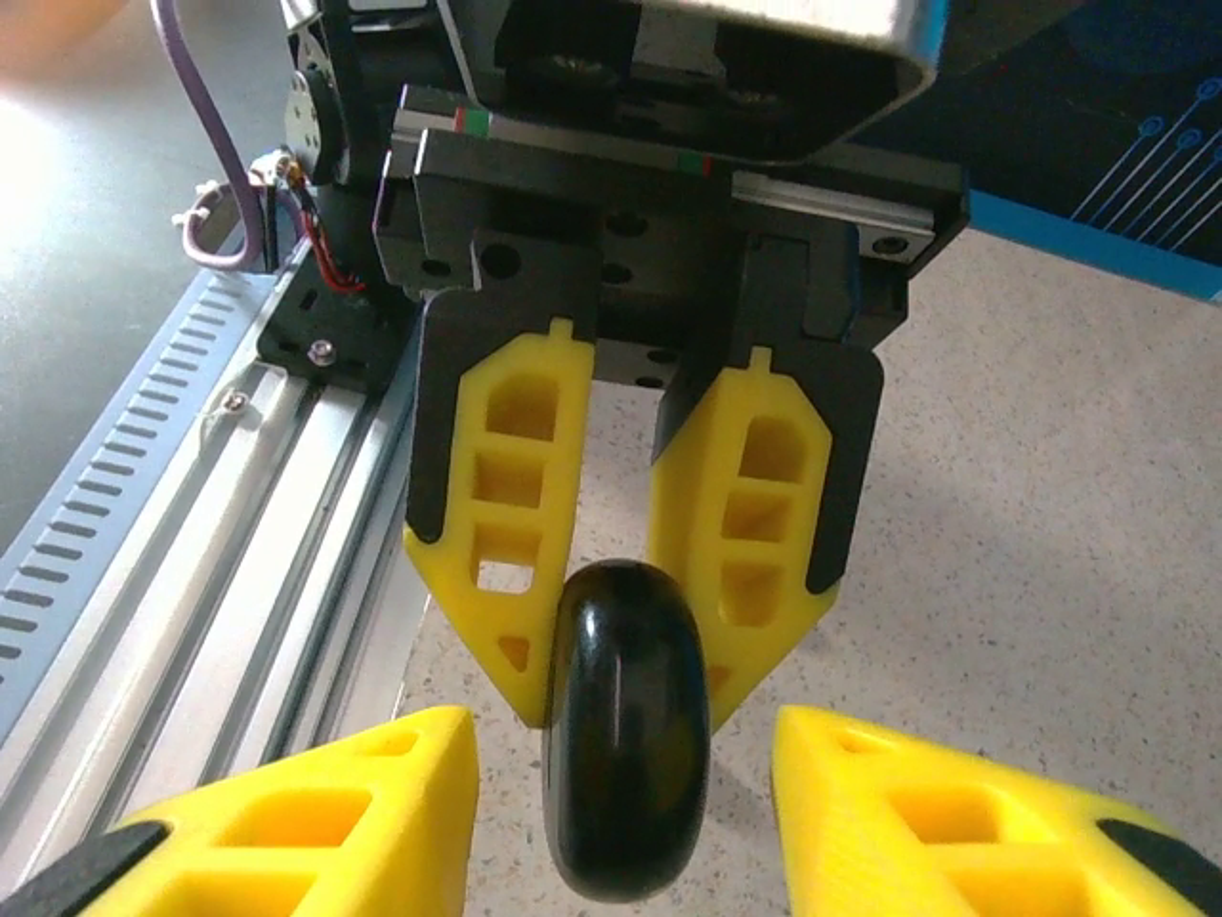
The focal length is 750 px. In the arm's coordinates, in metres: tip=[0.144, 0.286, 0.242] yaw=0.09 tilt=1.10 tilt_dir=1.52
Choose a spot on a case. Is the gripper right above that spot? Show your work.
Case: at (629, 747)
Going straight down, the gripper lands at: (624, 744)
Offset right in the picture ≈ 0.001 m
Offset up in the picture ≈ -0.001 m
Picture right, in the arm's axes = (cos(yaw), sin(yaw)) = (cos(0.09), sin(0.09)) = (0.996, 0.090)
Picture up, in the arm's axes = (-sin(yaw), cos(yaw)) = (-0.090, 0.996)
Move = offset right × picture right + offset up × picture up = 0.001 × (0.996, 0.090) + (-0.001) × (-0.090, 0.996) = (0.001, -0.001) m
Goal = tip + move = (0.144, 0.286) + (0.001, -0.001) = (0.145, 0.285) m
Distance to move = √(0.001² + (-0.001)²) = 0.001 m
Lined up (within 0.02 m)? 0.001 < 0.02, so yes
